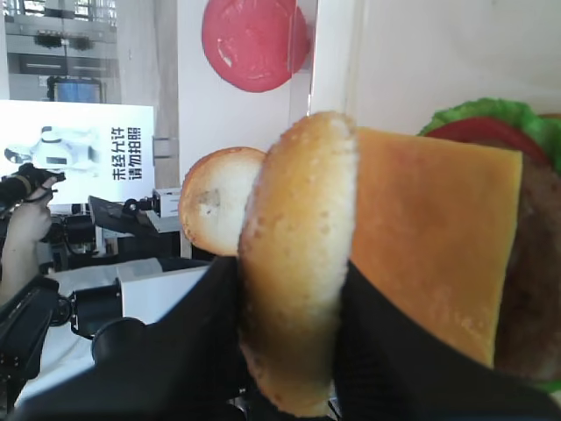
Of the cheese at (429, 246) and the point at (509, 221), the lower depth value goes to the point at (509, 221).
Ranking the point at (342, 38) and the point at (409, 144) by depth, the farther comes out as the point at (342, 38).
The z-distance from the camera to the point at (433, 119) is 20.0cm.
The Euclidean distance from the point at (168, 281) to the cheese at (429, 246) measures 92.6cm.
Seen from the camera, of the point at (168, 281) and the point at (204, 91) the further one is the point at (168, 281).
